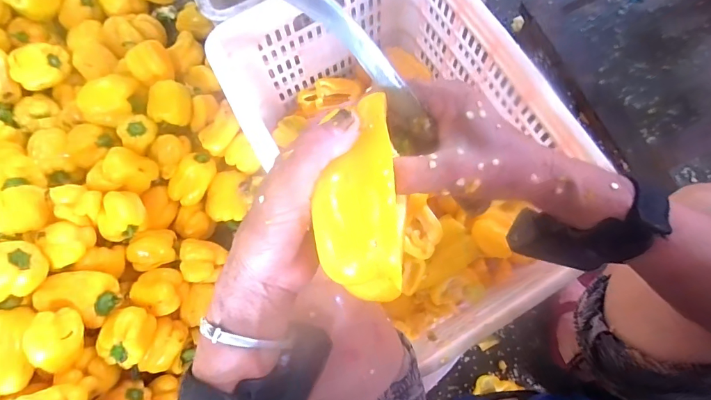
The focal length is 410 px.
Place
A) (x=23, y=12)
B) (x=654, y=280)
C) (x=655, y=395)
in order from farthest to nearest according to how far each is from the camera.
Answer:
(x=23, y=12) → (x=655, y=395) → (x=654, y=280)

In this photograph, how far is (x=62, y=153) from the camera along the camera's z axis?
77.8 cm

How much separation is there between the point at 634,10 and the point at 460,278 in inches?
27.96

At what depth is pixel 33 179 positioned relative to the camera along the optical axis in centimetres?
74.0

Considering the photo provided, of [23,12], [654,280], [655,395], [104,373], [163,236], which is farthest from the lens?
[23,12]

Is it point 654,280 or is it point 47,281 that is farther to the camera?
point 47,281

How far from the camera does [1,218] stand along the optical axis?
0.648m

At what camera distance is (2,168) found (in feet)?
2.320

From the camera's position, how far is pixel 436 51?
72.2 cm

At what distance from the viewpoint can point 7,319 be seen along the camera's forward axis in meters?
0.630

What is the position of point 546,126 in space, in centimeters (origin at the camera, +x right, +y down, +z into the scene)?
(25.6, -9.8, 54.1)

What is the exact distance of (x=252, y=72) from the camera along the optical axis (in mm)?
651

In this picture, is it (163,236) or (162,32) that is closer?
(163,236)

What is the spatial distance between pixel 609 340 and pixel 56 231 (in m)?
0.746

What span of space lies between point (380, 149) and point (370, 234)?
4.9 centimetres

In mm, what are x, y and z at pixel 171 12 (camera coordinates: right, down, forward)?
(-409, -419, 926)

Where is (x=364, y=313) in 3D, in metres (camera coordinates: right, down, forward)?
(0.008, 0.096, 0.344)

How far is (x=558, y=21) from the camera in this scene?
0.711 metres

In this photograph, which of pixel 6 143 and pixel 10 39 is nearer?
pixel 6 143

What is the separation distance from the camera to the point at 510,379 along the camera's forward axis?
695 mm

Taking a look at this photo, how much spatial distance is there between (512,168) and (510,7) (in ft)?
2.591

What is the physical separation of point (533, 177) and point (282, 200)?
148 mm

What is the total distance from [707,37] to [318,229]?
1.037 m
